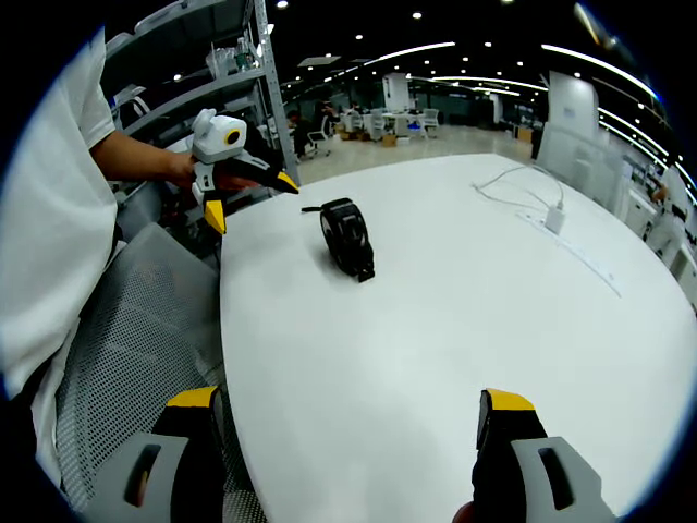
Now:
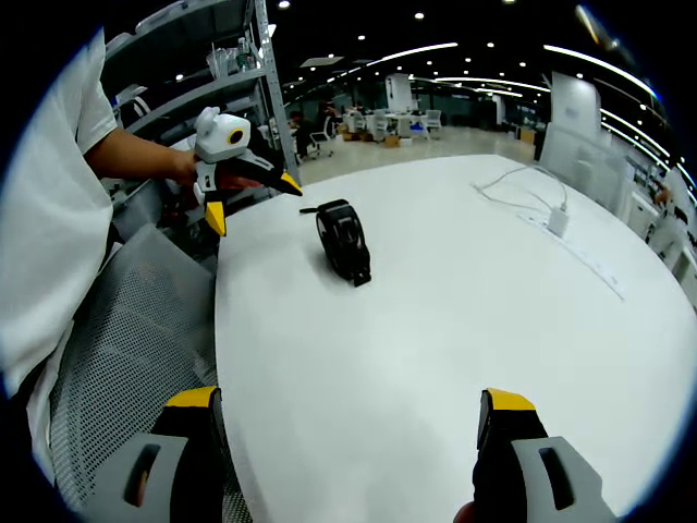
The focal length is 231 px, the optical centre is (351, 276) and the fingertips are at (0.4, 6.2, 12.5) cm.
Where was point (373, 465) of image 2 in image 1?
[370, 466]
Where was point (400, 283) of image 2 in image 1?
[400, 282]
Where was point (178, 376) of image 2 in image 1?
[182, 374]
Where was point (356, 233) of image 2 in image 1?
[360, 231]
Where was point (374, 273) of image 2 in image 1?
[377, 270]
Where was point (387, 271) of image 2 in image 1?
[388, 270]
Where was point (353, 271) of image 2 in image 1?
[357, 267]
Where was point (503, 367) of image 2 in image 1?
[502, 367]
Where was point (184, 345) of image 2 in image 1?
[188, 343]
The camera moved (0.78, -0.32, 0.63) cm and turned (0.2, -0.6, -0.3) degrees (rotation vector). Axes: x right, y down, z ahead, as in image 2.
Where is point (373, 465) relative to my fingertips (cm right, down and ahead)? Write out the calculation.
Match in image 1: (370, 466)
Lens distortion: too large to triangulate
Depth ~ 13.8 cm
Right of the camera ~ 1.7 cm
Down from the camera ~ 15.0 cm
From the fingertips = (right, down, depth) - fingertips = (1.7, 15.0, 13.8) - (0.4, 6.2, 12.5) = (1.3, 8.8, 1.3) cm
Between the fingers? no
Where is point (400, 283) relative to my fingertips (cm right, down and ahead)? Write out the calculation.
Match in image 1: (400, 282)
Lens distortion: small
With the camera's turn undone = (400, 282) rotated by (-0.2, 0.6, 0.3) degrees = (403, 283)
Parallax in x = 403 - 400 = 3 px, too small to triangulate
Depth ~ 27.9 cm
Right of the camera = (x - centre x) * depth / focal length = (400 - 351) * 27.9 / 231 = 5.9 cm
Down from the camera = (y - centre y) * depth / focal length = (283 - 276) * 27.9 / 231 = 0.8 cm
From the fingertips = (right, down, depth) - fingertips = (5.9, 0.8, 27.9) - (0.4, 6.2, 12.5) = (5.5, -5.4, 15.4) cm
Between the fingers? no
